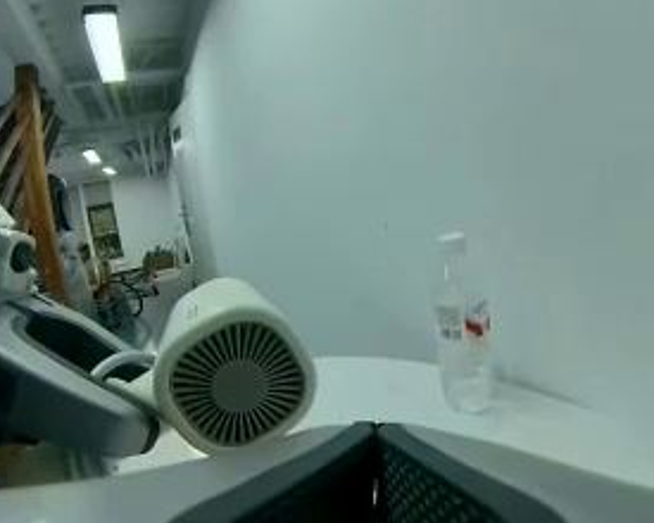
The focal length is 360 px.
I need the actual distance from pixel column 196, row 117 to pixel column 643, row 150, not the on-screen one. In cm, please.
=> Approximately 259.4 centimeters.
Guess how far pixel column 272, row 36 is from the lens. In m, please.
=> Depth: 0.983 meters.
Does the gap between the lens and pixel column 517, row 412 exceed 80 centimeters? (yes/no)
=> No.
